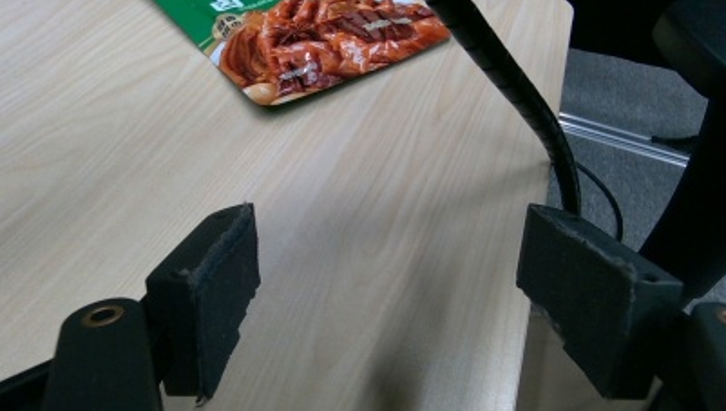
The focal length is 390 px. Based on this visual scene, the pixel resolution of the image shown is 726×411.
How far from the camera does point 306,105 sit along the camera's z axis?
0.230 metres

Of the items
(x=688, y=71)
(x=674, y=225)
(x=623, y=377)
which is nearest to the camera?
(x=623, y=377)

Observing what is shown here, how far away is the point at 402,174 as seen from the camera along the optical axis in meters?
0.202

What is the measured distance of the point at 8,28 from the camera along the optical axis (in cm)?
26.5

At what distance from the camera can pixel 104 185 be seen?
0.189 metres

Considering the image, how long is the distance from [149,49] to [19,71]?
0.076 metres

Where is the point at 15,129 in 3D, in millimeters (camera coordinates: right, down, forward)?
(-189, -41, 208)

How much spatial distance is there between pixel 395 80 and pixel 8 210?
215 mm

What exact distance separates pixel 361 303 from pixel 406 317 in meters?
0.019

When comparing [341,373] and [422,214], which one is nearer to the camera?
[341,373]

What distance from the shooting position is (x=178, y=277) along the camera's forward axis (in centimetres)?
6.8

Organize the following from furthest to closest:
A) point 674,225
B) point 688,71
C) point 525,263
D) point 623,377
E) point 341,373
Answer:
point 674,225 → point 688,71 → point 341,373 → point 525,263 → point 623,377

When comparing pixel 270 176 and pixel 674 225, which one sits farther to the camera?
pixel 674 225

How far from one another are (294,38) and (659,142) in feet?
3.967

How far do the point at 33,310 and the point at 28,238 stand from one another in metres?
0.038

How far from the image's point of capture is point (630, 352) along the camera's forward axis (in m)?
0.069

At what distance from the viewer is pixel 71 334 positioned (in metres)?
0.060

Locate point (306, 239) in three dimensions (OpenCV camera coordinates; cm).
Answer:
(-2.5, 1.5, 17.7)

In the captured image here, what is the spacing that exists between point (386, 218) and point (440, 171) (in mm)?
43

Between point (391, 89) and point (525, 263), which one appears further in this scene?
point (391, 89)

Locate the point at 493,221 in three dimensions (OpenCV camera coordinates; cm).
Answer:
(6.2, 0.8, 18.8)

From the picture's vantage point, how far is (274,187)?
0.193 meters

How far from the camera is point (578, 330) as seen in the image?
0.079 meters
